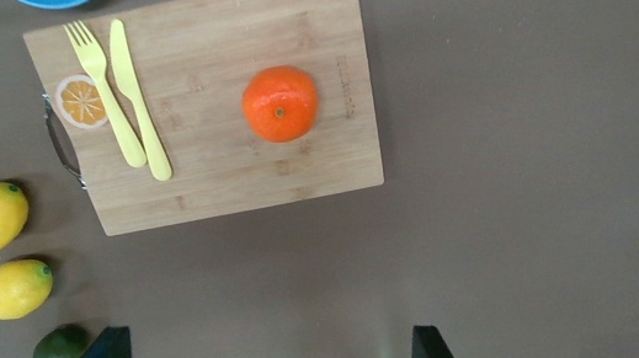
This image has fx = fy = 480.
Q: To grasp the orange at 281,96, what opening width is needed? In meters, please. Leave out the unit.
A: 0.070
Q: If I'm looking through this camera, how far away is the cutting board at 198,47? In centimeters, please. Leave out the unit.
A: 47.6
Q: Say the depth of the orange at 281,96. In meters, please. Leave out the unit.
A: 0.440
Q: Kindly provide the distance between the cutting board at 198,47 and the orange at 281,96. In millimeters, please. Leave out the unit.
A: 106
